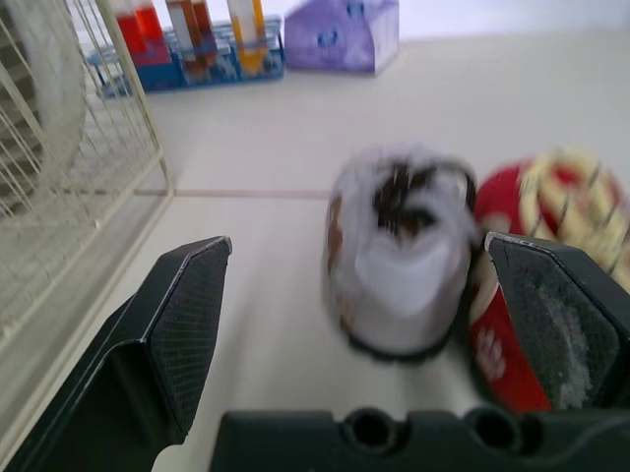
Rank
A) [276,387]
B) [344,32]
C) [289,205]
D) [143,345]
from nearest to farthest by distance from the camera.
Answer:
[143,345], [276,387], [289,205], [344,32]

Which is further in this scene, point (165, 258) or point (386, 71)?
point (386, 71)

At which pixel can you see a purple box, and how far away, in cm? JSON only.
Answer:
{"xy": [339, 35], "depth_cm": 43.1}

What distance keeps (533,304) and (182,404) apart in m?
0.074

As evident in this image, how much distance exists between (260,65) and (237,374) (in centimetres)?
39.5

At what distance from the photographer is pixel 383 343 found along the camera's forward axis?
0.156 meters

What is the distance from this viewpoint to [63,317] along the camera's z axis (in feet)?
0.651

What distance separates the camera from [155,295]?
68 mm

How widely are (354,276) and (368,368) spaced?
44mm

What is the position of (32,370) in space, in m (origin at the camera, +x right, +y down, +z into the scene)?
(-0.132, 0.064, 0.177)

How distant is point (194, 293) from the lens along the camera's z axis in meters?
0.078

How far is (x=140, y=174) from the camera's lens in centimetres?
26.4

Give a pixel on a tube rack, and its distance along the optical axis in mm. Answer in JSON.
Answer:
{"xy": [169, 76], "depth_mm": 463}

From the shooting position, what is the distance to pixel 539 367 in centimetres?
7.8

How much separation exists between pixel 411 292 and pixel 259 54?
403mm

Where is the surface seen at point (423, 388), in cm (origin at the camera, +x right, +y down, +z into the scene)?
(4.4, 6.1, 15.1)

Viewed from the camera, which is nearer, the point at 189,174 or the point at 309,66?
the point at 189,174

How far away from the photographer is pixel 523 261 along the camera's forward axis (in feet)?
0.285

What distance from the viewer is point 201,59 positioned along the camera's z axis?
1.488 feet
